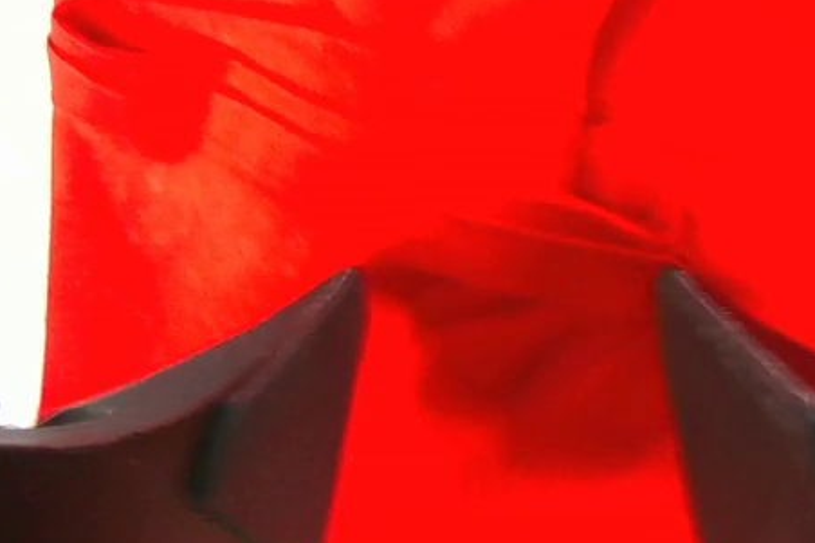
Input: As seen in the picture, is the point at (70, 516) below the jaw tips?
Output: Yes.
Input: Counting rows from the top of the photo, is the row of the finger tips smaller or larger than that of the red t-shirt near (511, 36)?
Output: The row number is larger for the finger tips.
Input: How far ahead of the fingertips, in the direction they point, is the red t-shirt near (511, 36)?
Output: Measured along the approach axis, the fingertips are short of the red t-shirt near (511, 36) by 34mm.
